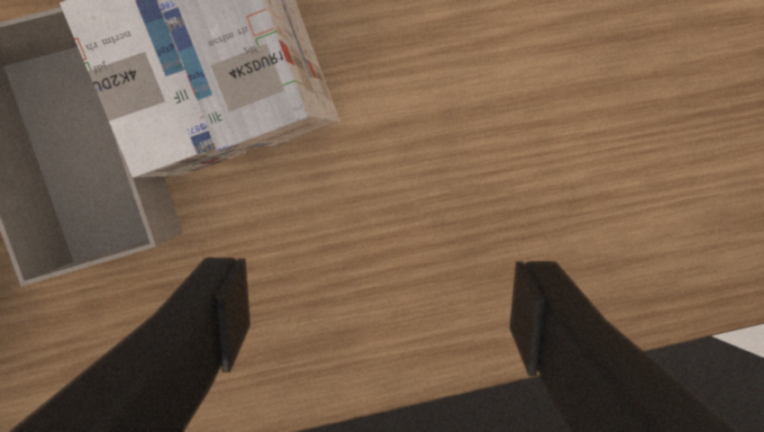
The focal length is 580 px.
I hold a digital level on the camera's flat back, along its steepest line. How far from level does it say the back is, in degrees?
8
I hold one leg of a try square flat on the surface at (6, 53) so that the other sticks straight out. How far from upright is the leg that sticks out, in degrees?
90
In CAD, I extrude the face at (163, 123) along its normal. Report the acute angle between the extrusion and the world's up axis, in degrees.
0
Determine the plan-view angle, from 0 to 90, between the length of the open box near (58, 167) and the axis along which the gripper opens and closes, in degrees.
73
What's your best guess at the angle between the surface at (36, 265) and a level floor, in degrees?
90
